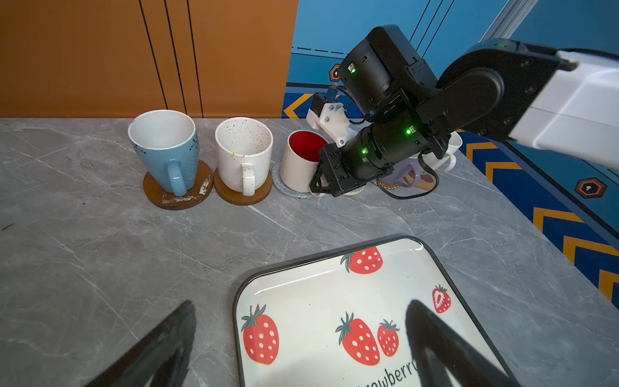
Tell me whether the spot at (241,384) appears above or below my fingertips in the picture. below
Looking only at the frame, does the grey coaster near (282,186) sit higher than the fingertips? yes
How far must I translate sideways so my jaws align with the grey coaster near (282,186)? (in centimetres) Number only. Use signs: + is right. -3.4
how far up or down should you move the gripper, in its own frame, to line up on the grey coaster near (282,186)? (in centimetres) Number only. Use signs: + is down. 9.9
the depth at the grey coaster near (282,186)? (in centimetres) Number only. 43.0
